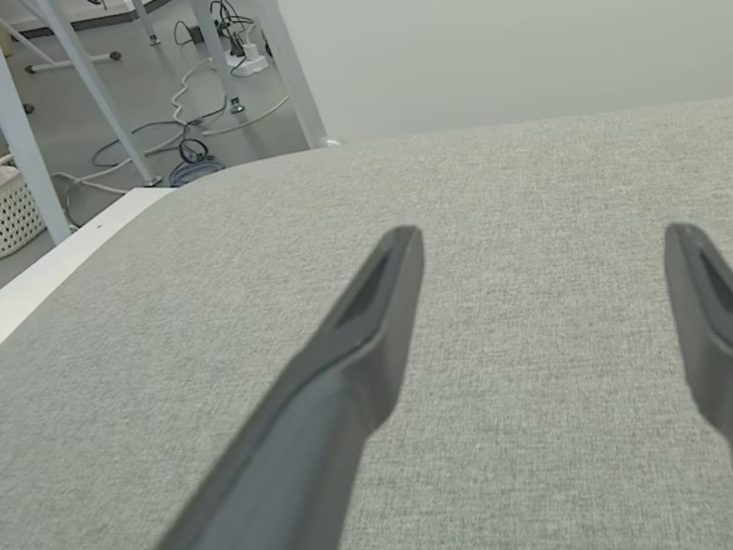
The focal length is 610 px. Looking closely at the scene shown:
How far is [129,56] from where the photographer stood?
8.223ft

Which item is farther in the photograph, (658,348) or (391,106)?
(391,106)

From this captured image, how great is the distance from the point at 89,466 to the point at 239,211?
193mm

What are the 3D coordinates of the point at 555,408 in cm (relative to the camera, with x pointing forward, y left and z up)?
(22.5, -7.0, -5.0)

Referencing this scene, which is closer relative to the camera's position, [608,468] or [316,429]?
[316,429]

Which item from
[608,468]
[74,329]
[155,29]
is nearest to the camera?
[608,468]

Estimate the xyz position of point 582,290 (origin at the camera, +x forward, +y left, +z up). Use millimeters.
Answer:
(263, -96, -8)

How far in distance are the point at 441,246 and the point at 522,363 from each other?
96mm

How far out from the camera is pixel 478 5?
0.60m

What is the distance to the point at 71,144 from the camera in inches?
72.46

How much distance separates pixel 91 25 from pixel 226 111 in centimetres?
156.1

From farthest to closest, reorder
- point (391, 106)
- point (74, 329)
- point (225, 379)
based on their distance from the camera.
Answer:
point (391, 106)
point (74, 329)
point (225, 379)

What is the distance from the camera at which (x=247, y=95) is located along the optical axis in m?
1.82

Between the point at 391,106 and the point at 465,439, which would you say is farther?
the point at 391,106

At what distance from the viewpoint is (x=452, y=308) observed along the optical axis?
28.4 centimetres

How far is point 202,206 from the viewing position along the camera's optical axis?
47.5cm

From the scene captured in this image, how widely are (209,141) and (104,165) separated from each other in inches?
9.91

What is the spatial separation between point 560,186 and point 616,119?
105 millimetres

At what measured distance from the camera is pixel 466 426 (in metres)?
0.23

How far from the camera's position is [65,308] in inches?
16.90

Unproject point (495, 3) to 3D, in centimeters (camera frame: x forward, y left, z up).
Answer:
(59.4, -12.8, 28.1)

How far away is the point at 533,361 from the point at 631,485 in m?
0.06

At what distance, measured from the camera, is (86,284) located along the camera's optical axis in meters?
0.44
